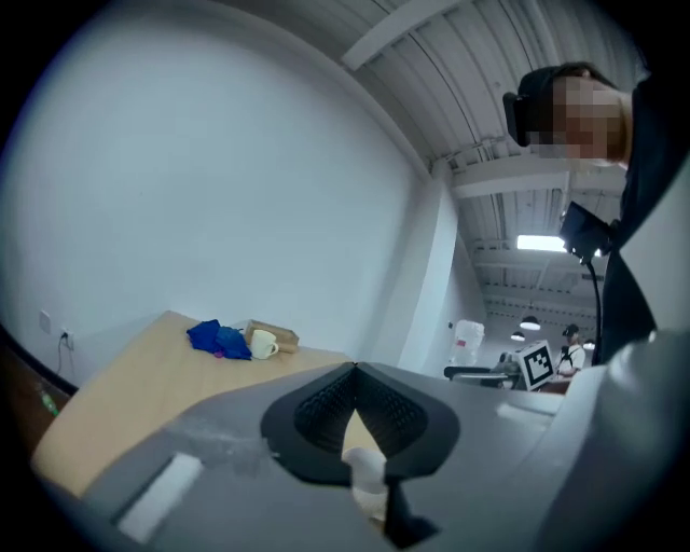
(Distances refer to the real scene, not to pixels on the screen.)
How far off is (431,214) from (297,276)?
1319 millimetres

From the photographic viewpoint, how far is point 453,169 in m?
1.551

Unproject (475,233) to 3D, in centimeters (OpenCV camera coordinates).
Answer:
(219.4, -78.4, 231.5)

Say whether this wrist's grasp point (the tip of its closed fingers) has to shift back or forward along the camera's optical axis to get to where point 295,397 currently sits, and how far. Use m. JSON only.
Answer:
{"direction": "back", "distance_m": 0.049}

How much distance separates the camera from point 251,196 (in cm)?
64.0

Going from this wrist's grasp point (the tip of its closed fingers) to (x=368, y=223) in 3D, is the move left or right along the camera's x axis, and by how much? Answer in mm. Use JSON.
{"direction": "right", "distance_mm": 134}

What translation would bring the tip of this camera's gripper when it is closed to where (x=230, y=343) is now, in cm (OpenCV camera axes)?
(-40.2, 16.3, 34.5)

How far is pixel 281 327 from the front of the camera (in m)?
0.794

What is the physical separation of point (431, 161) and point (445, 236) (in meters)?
0.982

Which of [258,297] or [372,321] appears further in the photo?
[372,321]

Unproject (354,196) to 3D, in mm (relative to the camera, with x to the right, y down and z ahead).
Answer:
(41, -544, 1005)

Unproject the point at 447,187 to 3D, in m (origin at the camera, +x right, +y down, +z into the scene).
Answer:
(1.082, -0.998, 1.461)

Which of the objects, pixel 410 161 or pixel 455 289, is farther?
pixel 455 289

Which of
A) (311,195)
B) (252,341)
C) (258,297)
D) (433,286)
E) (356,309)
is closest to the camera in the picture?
(252,341)

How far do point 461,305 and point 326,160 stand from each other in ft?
10.764

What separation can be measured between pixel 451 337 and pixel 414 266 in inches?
84.69

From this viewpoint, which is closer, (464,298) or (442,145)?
(442,145)

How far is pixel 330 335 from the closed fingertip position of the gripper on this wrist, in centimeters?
93.5

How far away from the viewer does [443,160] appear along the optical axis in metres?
1.481

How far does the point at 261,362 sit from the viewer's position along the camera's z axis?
0.505m

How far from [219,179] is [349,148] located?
2.785ft

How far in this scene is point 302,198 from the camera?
2.610ft

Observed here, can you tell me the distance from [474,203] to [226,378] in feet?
9.623

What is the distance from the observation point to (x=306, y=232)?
0.834 metres

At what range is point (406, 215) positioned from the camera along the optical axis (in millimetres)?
1388

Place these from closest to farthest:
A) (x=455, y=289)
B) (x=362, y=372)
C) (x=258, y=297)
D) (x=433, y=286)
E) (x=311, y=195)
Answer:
(x=362, y=372) → (x=258, y=297) → (x=311, y=195) → (x=433, y=286) → (x=455, y=289)

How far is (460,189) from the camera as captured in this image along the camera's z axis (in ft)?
4.759
